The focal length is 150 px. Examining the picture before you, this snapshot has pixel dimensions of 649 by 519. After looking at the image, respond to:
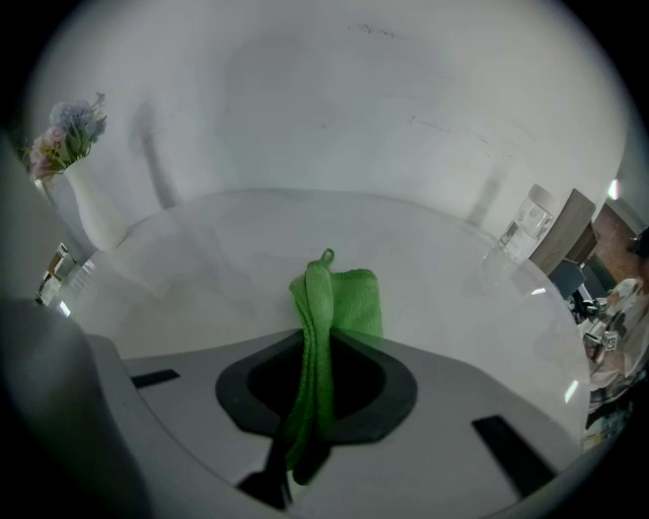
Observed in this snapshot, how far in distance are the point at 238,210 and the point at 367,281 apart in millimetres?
243

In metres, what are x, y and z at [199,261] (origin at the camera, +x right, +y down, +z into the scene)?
(-0.155, 0.007, 0.166)

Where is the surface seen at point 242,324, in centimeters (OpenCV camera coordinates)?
(-6.8, 6.1, 11.9)

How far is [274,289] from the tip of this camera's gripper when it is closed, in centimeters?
5.8

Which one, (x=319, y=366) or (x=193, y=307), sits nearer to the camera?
(x=319, y=366)

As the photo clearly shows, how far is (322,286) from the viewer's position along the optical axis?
113 mm

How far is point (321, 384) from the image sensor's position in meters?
0.080

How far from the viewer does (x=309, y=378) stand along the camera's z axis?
8.2cm

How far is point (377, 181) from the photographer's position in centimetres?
28.9

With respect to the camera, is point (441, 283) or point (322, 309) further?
point (441, 283)

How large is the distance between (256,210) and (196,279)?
147mm

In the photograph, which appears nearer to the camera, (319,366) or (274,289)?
(319,366)

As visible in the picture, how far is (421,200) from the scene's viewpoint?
0.305 metres

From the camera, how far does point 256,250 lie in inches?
7.09

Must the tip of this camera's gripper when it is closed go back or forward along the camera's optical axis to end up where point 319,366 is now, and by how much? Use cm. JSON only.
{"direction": "back", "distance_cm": 2.1}

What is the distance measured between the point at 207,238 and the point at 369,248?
229 millimetres

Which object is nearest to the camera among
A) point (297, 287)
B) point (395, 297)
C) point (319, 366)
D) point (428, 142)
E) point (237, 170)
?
point (319, 366)

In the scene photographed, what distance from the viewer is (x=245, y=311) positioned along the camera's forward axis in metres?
0.128

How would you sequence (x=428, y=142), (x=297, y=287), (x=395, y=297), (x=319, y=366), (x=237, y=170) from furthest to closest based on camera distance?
(x=237, y=170)
(x=428, y=142)
(x=395, y=297)
(x=297, y=287)
(x=319, y=366)

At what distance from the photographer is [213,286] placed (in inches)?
5.65

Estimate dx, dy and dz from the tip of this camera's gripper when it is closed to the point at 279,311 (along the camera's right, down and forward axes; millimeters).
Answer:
(-30, -2, 24)

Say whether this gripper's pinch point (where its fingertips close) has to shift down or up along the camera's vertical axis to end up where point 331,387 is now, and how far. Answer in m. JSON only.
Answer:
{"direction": "down", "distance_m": 0.033}

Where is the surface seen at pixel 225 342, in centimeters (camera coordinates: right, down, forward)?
(-8.0, 7.4, 10.7)

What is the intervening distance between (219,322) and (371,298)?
13.6 centimetres

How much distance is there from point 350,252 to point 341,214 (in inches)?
3.36

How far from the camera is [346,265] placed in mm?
169

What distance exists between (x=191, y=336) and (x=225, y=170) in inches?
12.90
